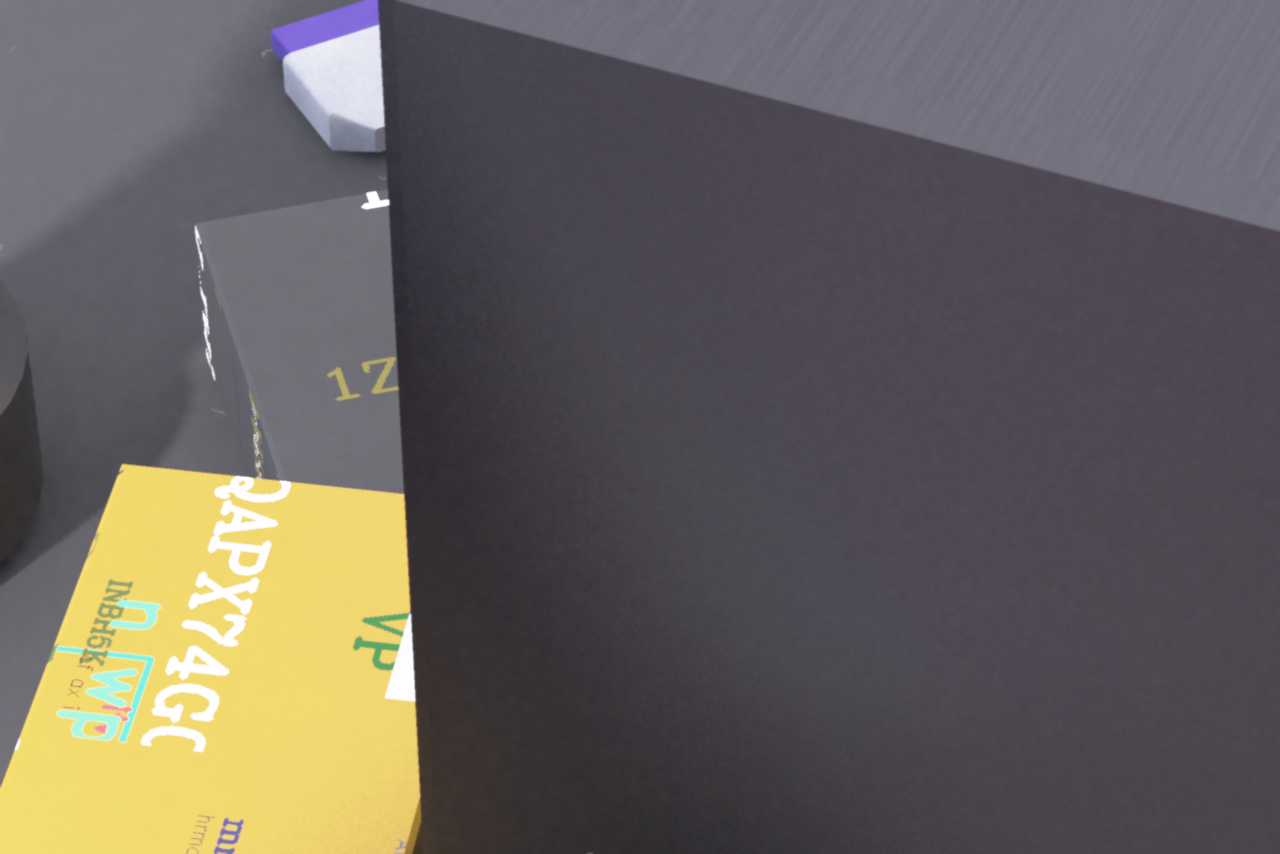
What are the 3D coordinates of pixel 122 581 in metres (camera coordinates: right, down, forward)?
(-0.069, 0.021, 0.608)

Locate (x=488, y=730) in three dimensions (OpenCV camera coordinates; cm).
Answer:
(-1.7, 3.5, 52.3)

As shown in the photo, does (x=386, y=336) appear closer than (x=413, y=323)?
No

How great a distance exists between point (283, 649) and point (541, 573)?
0.103m

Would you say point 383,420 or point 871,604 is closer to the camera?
point 871,604

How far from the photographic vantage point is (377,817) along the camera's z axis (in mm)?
575

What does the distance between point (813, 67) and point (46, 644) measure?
28.9 cm

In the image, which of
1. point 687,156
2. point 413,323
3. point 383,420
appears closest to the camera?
point 687,156

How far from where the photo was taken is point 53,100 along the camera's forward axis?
81.4 cm

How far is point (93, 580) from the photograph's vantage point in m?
0.608

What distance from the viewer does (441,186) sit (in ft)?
1.550

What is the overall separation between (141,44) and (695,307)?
0.376 meters

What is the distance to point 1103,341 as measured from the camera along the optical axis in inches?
17.64

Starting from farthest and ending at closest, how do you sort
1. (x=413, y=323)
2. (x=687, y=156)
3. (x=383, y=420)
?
1. (x=383, y=420)
2. (x=413, y=323)
3. (x=687, y=156)

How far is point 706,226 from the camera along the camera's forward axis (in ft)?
1.511

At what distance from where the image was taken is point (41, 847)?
0.572m

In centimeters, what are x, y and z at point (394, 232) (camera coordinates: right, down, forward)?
(-2.6, -2.1, 48.4)

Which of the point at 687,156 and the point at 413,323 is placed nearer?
the point at 687,156

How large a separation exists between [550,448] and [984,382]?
0.055 m

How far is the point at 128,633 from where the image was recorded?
1.971 feet

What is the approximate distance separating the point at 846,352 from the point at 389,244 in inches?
11.04

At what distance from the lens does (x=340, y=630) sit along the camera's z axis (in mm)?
601

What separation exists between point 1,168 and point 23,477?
9.9cm
